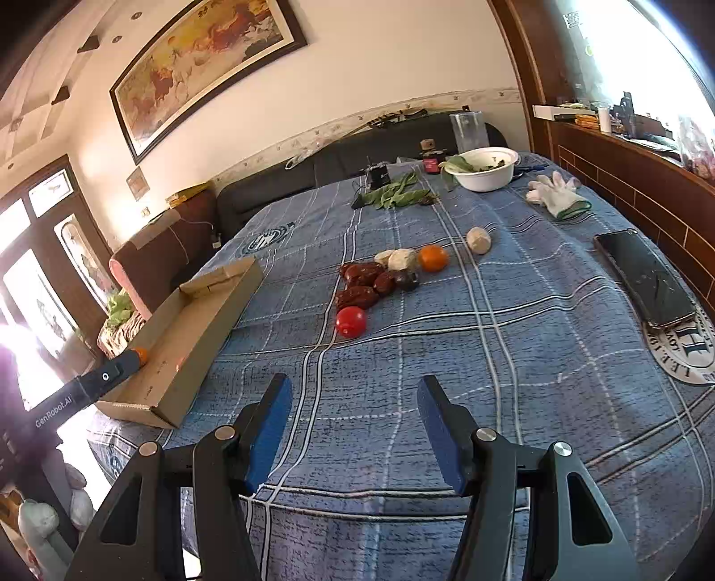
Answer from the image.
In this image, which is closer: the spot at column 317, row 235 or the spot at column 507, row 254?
The spot at column 507, row 254
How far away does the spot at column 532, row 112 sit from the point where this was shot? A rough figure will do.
Around 89 centimeters
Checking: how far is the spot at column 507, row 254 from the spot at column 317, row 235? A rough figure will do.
Around 35 centimeters
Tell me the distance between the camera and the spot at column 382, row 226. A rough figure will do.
Around 43 centimeters
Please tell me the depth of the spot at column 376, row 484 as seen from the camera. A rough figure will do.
Around 14 centimeters
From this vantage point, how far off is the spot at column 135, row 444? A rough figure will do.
Around 20 centimeters
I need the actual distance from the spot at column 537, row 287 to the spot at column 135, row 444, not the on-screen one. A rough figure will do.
Around 45 centimeters
